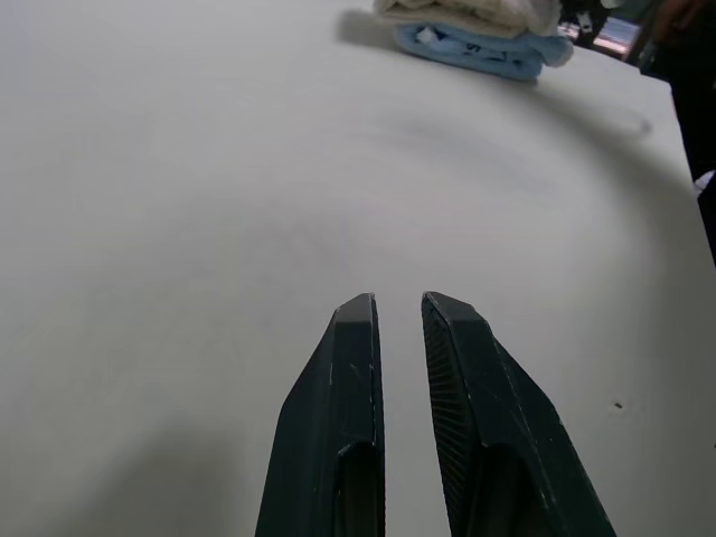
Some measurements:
Is the spot at (x=441, y=410) in excess of 0.061 meters from the lens?
A) Yes B) No
A)
Looking at this photo, is the spot at (x=213, y=364) or the spot at (x=380, y=44) farther from where the picture was taken?
A) the spot at (x=213, y=364) B) the spot at (x=380, y=44)
B)
Is the distance from the camera to the spot at (x=184, y=423) smaller than the distance from the camera to the spot at (x=365, y=402)?
A) No B) Yes
A)
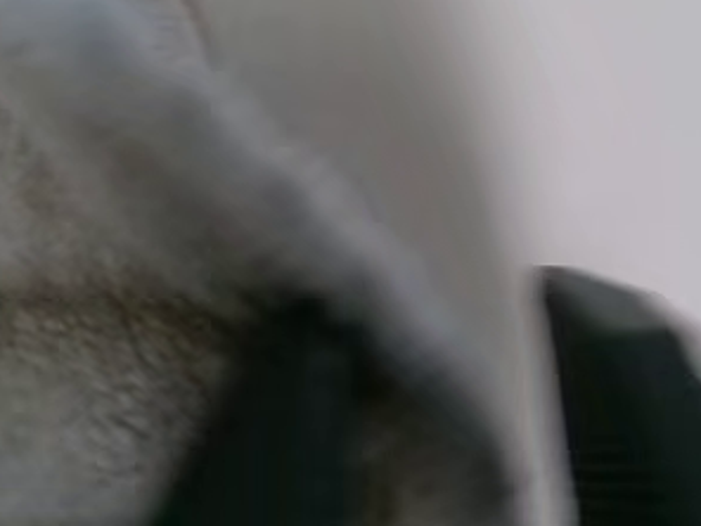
Is the spot at (x=178, y=342) in excess of 0.2 meters from the lens?
A) Yes B) No
B)
Looking at this photo, is the spot at (x=503, y=105) or the spot at (x=233, y=422) farther from where the picture was taken?
A) the spot at (x=503, y=105) B) the spot at (x=233, y=422)
A)
Is the distance from the camera to the spot at (x=166, y=489) smaller than the distance from the camera to the spot at (x=264, y=297)?
A) No B) Yes
B)
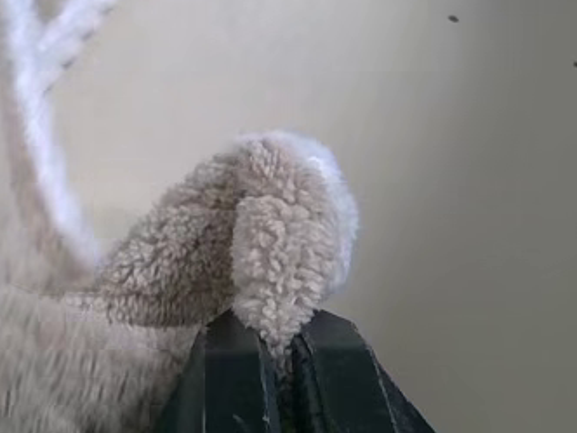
Is the spot at (x=311, y=96) in excess of 0.2 meters from the lens?
A) Yes B) No
B)
Looking at this photo, is the spot at (x=54, y=59) or the spot at (x=510, y=105) farther from where the picture was taken?
A) the spot at (x=510, y=105) B) the spot at (x=54, y=59)
A)
Is the distance from the camera to the spot at (x=99, y=272) smaller than the distance from the camera to the spot at (x=40, y=108)?
A) Yes B) No
A)
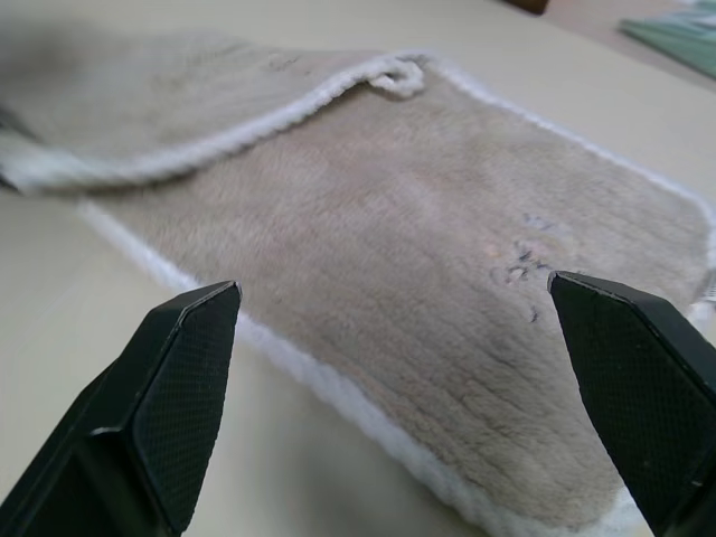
Is the spot at (x=525, y=386) in excess of 0.2 meters from the lens?
A) Yes B) No
B)
Looking at this photo, is the spot at (x=195, y=213) or the spot at (x=533, y=21) farther from where the picture was taken?
A) the spot at (x=533, y=21) B) the spot at (x=195, y=213)
A)
Is the distance from the camera to the spot at (x=177, y=64) smaller than the distance from the camera to the spot at (x=627, y=479)?
A) No B) Yes
A)
